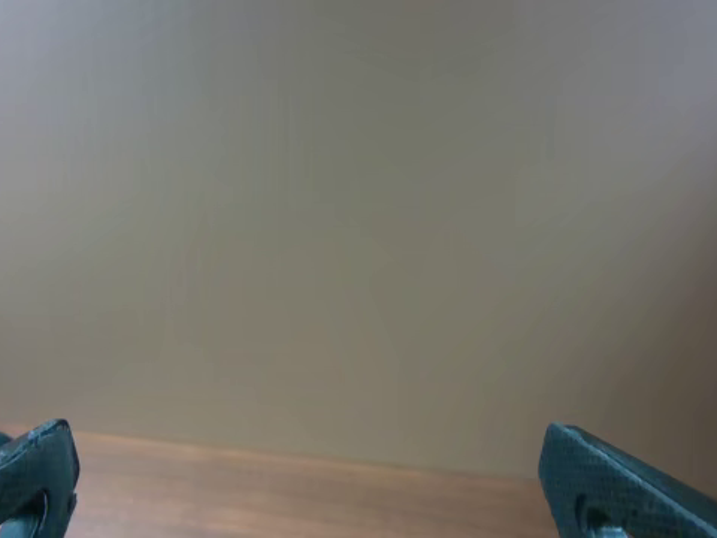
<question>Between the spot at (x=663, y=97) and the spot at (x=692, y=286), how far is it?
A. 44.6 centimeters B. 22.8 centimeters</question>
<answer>B. 22.8 centimeters</answer>
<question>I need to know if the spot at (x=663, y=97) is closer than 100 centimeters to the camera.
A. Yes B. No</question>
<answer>A. Yes</answer>
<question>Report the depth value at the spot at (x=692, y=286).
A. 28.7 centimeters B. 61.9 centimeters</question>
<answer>B. 61.9 centimeters</answer>
